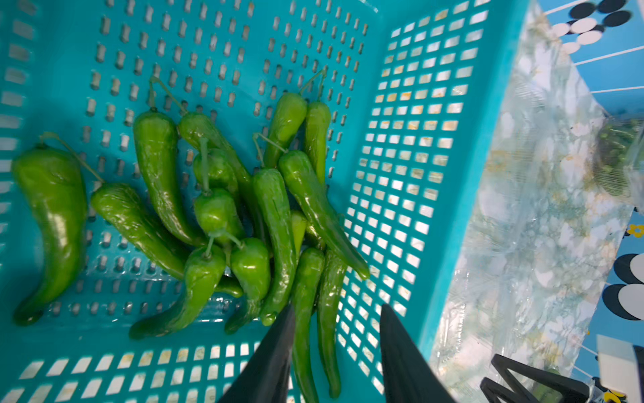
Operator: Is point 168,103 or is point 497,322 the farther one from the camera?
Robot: Point 497,322.
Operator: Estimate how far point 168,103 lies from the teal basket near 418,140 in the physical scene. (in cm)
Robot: 18.1 centimeters.
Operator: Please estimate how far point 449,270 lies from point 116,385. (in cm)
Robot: 22.3 centimeters.
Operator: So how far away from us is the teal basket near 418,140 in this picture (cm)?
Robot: 17.1 centimeters.
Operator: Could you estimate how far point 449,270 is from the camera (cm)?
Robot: 14.8 centimeters.
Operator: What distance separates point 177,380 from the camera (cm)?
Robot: 15.4 centimeters.
